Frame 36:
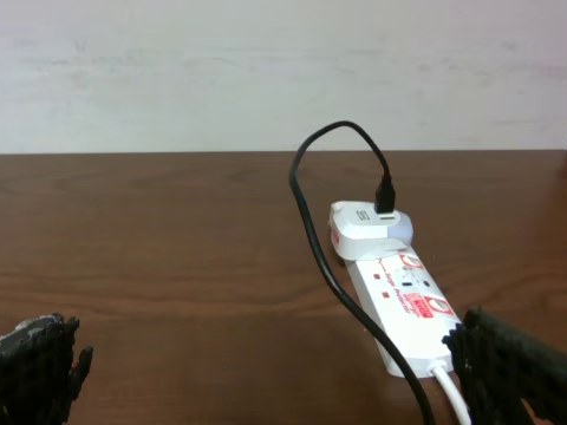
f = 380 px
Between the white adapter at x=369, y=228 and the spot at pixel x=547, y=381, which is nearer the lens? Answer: The spot at pixel x=547, y=381
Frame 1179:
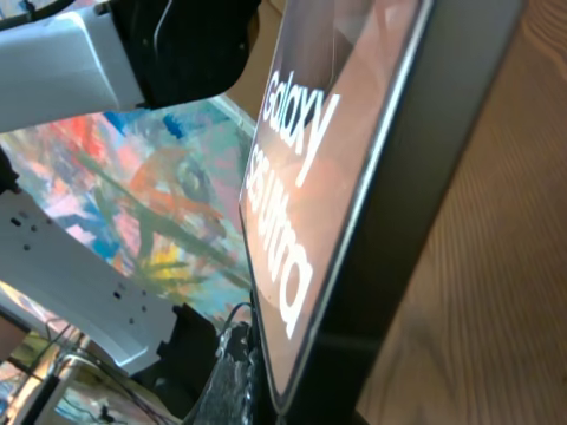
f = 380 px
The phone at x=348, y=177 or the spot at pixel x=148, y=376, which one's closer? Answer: The phone at x=348, y=177
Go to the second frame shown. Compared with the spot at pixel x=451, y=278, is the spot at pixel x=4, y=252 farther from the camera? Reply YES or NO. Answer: NO
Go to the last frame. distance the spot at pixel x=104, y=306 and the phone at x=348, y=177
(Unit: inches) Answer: Approximately 13.6 inches
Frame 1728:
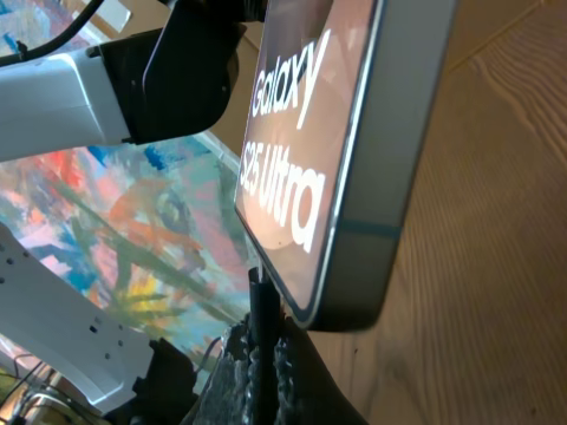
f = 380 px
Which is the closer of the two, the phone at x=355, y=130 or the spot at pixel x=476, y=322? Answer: The phone at x=355, y=130
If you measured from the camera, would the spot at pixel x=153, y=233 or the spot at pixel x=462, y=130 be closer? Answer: The spot at pixel x=462, y=130
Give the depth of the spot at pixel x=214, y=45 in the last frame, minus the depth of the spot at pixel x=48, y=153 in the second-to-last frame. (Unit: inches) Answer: -32.2 inches
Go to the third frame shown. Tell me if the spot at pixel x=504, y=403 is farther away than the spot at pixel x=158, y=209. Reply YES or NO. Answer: NO
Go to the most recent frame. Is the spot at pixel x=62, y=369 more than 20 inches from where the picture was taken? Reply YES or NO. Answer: NO
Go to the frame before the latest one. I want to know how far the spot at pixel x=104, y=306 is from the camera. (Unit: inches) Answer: Approximately 13.0 inches
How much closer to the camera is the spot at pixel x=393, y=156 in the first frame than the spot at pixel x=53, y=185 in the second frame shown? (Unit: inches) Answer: 18.9 inches
